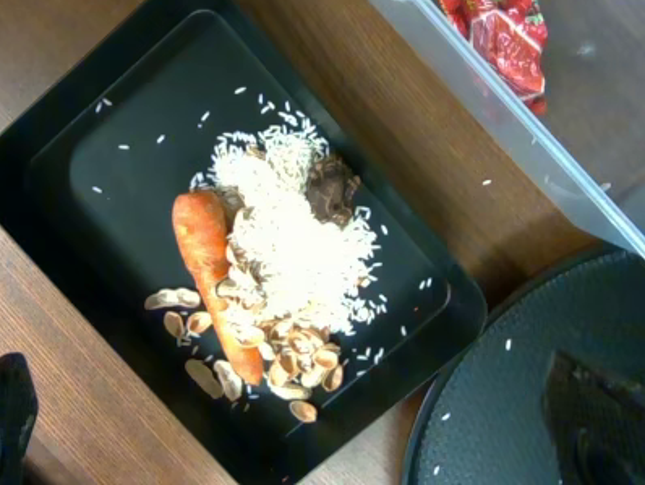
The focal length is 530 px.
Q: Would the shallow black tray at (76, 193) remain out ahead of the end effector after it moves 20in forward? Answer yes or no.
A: no
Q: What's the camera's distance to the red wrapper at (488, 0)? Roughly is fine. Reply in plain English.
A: The camera is 12in from the red wrapper at (488, 0).
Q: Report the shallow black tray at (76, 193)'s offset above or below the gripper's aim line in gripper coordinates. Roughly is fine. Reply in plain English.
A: The up/down offset of the shallow black tray at (76, 193) from the tool axis, in the end effector's frame, is 3in down.
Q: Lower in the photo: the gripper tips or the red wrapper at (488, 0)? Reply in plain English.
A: The gripper tips are lower in the photo.
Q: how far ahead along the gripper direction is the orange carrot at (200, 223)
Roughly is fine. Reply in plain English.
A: That'd be 8in.
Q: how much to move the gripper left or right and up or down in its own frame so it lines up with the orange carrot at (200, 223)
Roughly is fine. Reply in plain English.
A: To line the gripper up with the orange carrot at (200, 223) in its own frame, it should move 2in left and 3in down.
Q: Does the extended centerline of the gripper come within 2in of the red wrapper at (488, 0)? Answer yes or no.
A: no
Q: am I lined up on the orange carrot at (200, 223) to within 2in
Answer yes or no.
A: no
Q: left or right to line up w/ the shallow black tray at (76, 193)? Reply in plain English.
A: Left for the shallow black tray at (76, 193).
